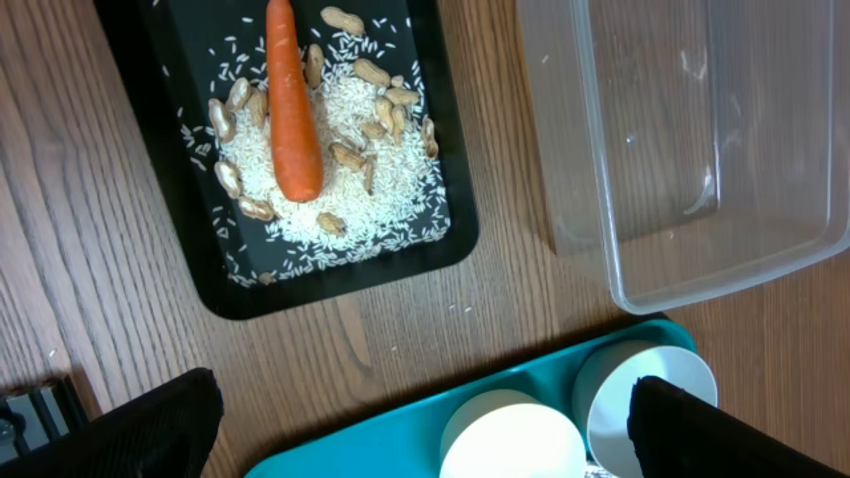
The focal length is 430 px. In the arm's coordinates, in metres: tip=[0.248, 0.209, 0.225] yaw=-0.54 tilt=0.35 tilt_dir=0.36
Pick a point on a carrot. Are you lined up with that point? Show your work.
Carrot: pixel (296, 150)
Spot straight below the gripper: (356, 230)
Offset right in the image ≈ -0.038 m
Offset up in the image ≈ 0.055 m
Image right, in the arm's axes = (cos(yaw), sin(yaw)) = (cos(-0.54), sin(-0.54)) = (0.858, -0.514)
Image up, in the arm's axes = (-sin(yaw), cos(yaw)) = (0.514, 0.858)
Move = offset right × image right + offset up × image up = -0.038 × (0.858, -0.514) + 0.055 × (0.514, 0.858) = (-0.004, 0.067) m
Goal = tip + move = (0.248, 0.209) + (-0.004, 0.067) = (0.244, 0.276) m
Distance to move = √((-0.004)² + 0.067²) = 0.067 m
Lined up (within 0.02 m)? 0.067 ≥ 0.02, so no
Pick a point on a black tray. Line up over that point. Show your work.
Black tray: pixel (152, 41)
Spot straight below the gripper: (356, 230)
Offset right in the image ≈ -0.124 m
Offset up in the image ≈ 0.123 m
Image right, in the arm's axes = (cos(yaw), sin(yaw)) = (cos(-0.54), sin(-0.54)) = (0.858, -0.514)
Image up, in the arm's axes = (-sin(yaw), cos(yaw)) = (0.514, 0.858)
Move = offset right × image right + offset up × image up = -0.124 × (0.858, -0.514) + 0.123 × (0.514, 0.858) = (-0.043, 0.169) m
Goal = tip + move = (0.248, 0.209) + (-0.043, 0.169) = (0.205, 0.378) m
Distance to move = √((-0.043)² + 0.169²) = 0.174 m
Lined up before moving (within 0.02 m)? 0.174 ≥ 0.02, so no
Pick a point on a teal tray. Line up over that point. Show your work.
Teal tray: pixel (388, 446)
Spot straight below the gripper: (356, 230)
Offset right in the image ≈ 0.022 m
Offset up in the image ≈ -0.182 m
Image right, in the arm's axes = (cos(yaw), sin(yaw)) = (cos(-0.54), sin(-0.54)) = (0.858, -0.514)
Image up, in the arm's axes = (-sin(yaw), cos(yaw)) = (0.514, 0.858)
Move = offset right × image right + offset up × image up = 0.022 × (0.858, -0.514) + (-0.182) × (0.514, 0.858) = (-0.075, -0.167) m
Goal = tip + move = (0.248, 0.209) + (-0.075, -0.167) = (0.173, 0.042) m
Distance to move = √((-0.075)² + (-0.167)²) = 0.183 m
Lined up before moving (within 0.02 m)? 0.183 ≥ 0.02, so no
